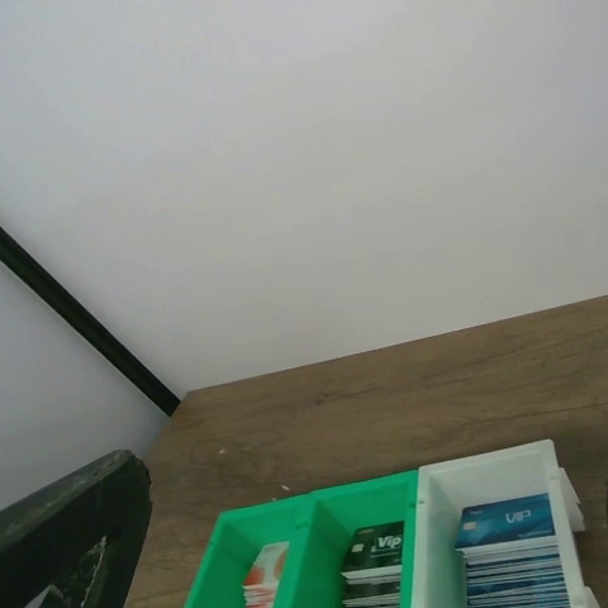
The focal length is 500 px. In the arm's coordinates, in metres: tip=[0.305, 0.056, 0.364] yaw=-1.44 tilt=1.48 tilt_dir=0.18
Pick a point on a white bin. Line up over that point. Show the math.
White bin: at (519, 471)
Going straight down, the gripper lands: below the picture
Gap right in the picture ~ -0.016 m
Gap up in the picture ~ 0.222 m
Picture right, in the arm's axes = (cos(yaw), sin(yaw)) = (cos(-1.44), sin(-1.44)) = (0.130, -0.991)
Picture up, in the arm's axes = (-sin(yaw), cos(yaw)) = (0.991, 0.130)
Move = gap right * picture right + gap up * picture up = -0.016 * (0.130, -0.991) + 0.222 * (0.991, 0.130) = (0.218, 0.045) m
New position = tip + move = (0.305, 0.056) + (0.218, 0.045) = (0.523, 0.101) m
Distance to move = sqrt(0.218**2 + 0.045**2) = 0.223 m
Already lined up (within 0.02 m)? 0.223 >= 0.02, so no
